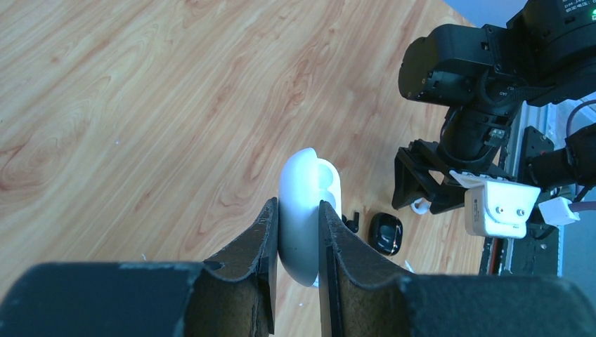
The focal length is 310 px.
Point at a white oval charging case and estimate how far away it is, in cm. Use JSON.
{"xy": [309, 179], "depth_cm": 13.8}
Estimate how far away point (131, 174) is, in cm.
32.1
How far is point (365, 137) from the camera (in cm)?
44.7
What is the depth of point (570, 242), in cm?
53.7
